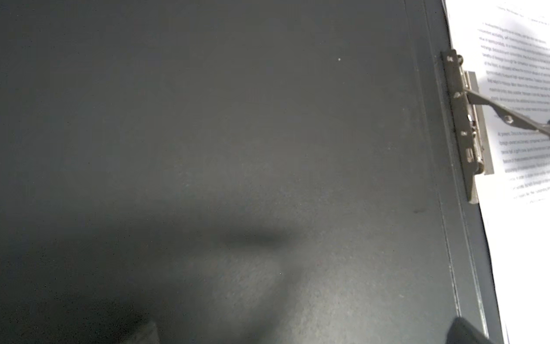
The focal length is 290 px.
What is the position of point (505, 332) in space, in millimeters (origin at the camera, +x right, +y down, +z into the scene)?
(151, 98, 179)

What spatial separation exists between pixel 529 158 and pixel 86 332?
0.305m

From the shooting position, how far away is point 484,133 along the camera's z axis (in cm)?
20.2

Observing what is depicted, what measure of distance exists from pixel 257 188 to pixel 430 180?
0.110 meters

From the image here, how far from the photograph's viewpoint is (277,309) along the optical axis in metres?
0.119

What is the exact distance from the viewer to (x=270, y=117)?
12.8 cm

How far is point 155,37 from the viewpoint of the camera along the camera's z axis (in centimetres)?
11.2

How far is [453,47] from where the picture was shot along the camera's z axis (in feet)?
0.645

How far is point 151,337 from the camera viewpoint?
9.4cm

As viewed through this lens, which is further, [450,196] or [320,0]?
[450,196]

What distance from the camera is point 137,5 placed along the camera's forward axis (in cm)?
11.1

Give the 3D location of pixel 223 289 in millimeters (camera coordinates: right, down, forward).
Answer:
(-18, 41, 111)

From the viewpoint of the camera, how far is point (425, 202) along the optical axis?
0.162 m

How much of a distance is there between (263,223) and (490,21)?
252 mm

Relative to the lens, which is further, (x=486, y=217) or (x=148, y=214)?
(x=486, y=217)

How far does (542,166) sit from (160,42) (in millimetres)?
303

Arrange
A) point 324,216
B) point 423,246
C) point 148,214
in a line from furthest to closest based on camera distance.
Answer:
1. point 423,246
2. point 324,216
3. point 148,214

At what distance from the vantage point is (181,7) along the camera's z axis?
0.117 m

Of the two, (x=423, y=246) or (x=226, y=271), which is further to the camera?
(x=423, y=246)

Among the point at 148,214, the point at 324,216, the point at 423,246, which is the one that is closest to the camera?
the point at 148,214

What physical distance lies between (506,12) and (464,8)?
0.225 feet

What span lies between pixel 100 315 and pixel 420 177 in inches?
6.25

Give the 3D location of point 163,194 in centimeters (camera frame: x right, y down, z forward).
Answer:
(-3.8, 0.7, 10.6)
